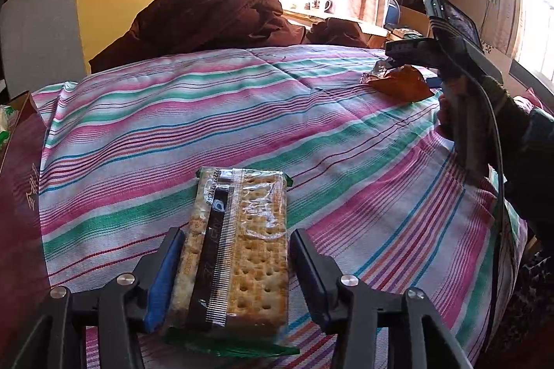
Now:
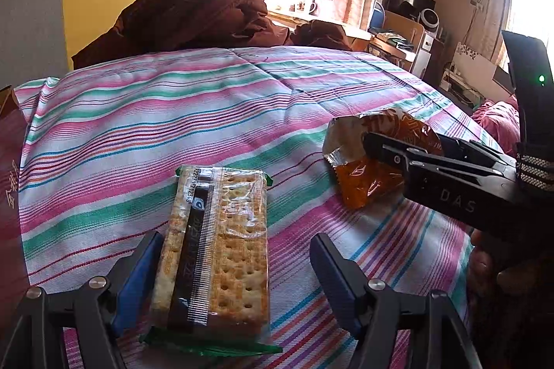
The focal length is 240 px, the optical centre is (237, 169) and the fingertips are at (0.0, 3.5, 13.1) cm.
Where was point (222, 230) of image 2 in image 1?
[242, 231]
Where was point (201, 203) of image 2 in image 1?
[221, 205]
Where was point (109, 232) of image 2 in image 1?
[129, 234]
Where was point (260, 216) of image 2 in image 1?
[280, 217]
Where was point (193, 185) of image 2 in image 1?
[213, 187]
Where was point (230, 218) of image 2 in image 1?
[250, 219]
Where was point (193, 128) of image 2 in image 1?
[213, 129]
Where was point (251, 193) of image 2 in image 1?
[271, 194]
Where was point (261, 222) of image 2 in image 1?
[281, 223]
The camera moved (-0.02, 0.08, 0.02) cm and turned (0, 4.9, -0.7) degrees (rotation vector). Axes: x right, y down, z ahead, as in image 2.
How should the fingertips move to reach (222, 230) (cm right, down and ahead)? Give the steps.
In image 1: (242, 231)
Lens distortion: small
With the camera's turn undone = (242, 231) rotated by (0, -4.9, 0.7) degrees = (221, 231)
Parallax in x = 221 − 222 = -1 px, too small to triangulate
Depth ≈ 10.8 cm
Right of the camera = (x − centre x) × depth / focal length = (222 − 237) × 10.8 / 240 = -0.7 cm
Down from the camera = (y − centre y) × depth / focal length = (230 − 169) × 10.8 / 240 = 2.7 cm
Offset = (right, down, depth) − fingertips = (-0.7, 2.7, 10.8) − (0.0, 3.5, 13.1) = (-0.7, -0.8, -2.3) cm
Between the fingers? maybe
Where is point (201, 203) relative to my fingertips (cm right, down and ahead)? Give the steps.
In image 1: (221, 205)
Lens distortion: small
With the camera's turn undone = (221, 205) rotated by (0, -4.9, 0.7) degrees = (200, 205)
Parallax in y = 205 − 203 = 2 px, too small to triangulate
Depth ≈ 12.0 cm
Right of the camera = (x − centre x) × depth / focal length = (201 − 237) × 12.0 / 240 = -1.8 cm
Down from the camera = (y − centre y) × depth / focal length = (203 − 169) × 12.0 / 240 = 1.7 cm
Offset = (right, down, depth) − fingertips = (-1.8, 1.7, 12.0) − (0.0, 3.5, 13.1) = (-1.8, -1.8, -1.1) cm
Between the fingers? no
